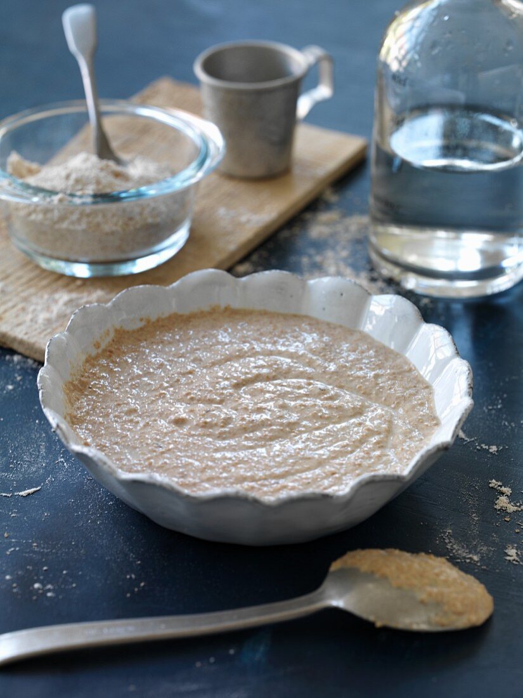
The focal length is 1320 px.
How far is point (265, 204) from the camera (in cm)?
77.0
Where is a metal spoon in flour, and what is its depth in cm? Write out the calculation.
Location: (84, 56)
Endpoints: (75, 6), (105, 159)
Size in the image = √((105 - 75)² + (159 - 6)²) = 156 px
Physical size ≈ 8.8 cm
Depth = focal length × physical size / size in the image = 1320 × 8.8 / 156 = 74.5 cm
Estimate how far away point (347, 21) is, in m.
1.012
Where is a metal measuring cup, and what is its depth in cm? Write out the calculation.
Location: (259, 99)
Endpoints: (239, 176), (274, 42)
Size in the image = √((274 - 239)² + (176 - 42)²) = 138 px
Physical size ≈ 8.2 cm
Depth = focal length × physical size / size in the image = 1320 × 8.2 / 138 = 78.4 cm
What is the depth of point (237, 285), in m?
0.643
